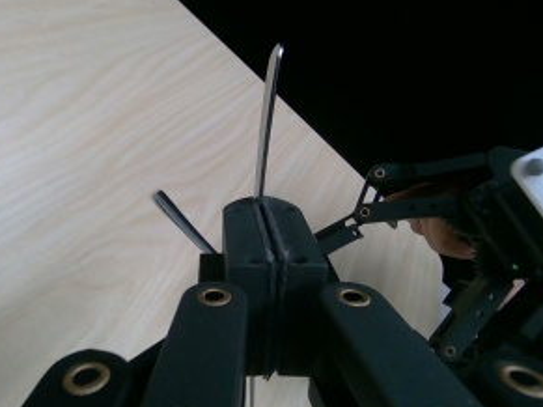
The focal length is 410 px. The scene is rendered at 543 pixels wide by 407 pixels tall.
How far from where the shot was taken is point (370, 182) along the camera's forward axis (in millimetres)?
224

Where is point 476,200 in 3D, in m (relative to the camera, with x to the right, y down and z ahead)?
(0.100, -0.001, 0.212)

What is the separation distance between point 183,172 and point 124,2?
0.20m

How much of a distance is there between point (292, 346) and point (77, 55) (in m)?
0.30

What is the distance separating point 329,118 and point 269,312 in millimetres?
480

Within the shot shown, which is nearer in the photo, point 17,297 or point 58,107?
point 17,297

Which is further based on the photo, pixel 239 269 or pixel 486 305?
pixel 486 305

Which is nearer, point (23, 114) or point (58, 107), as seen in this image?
point (23, 114)

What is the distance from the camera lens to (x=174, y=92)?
0.34 m

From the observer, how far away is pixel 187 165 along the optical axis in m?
0.30

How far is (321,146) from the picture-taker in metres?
0.46

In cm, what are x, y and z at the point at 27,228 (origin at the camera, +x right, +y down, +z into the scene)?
(-12.6, 1.3, 19.5)

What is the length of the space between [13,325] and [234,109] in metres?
0.28

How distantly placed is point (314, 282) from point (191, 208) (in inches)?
8.18

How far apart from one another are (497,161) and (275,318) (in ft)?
0.57

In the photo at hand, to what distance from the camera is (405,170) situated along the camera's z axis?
0.22 metres

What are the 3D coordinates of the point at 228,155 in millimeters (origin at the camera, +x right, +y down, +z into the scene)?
(-37, -40, 340)

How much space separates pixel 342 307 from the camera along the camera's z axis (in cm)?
7.1

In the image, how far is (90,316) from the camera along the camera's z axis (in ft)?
0.63

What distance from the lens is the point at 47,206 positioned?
210 millimetres

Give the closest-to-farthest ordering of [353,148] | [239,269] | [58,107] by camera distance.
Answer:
[239,269], [58,107], [353,148]

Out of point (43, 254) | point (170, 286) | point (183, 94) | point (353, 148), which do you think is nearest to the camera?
point (43, 254)

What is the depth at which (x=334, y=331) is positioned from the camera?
0.07m
